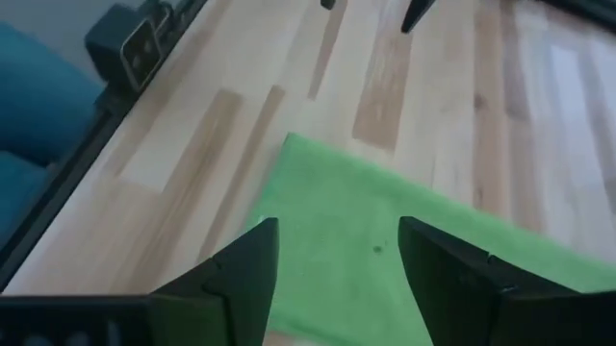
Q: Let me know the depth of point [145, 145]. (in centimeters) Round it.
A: 24
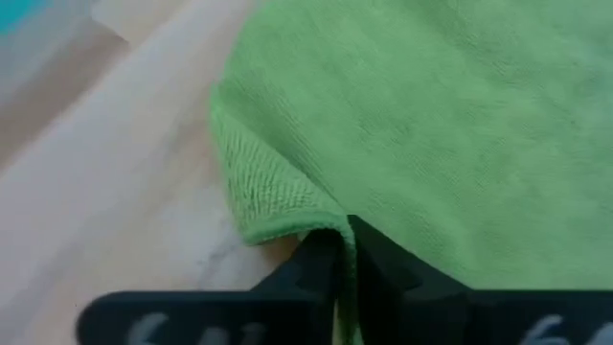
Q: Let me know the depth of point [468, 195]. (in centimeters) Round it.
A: 14
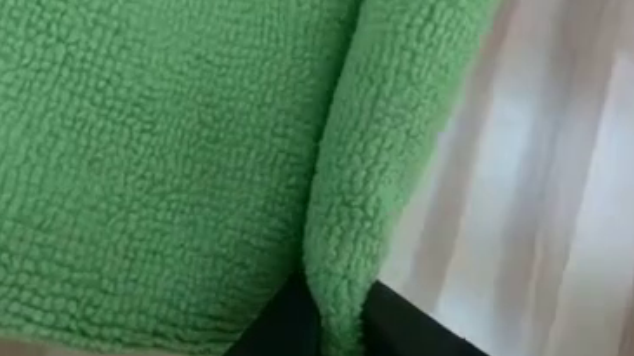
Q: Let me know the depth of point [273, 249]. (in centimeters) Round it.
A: 11
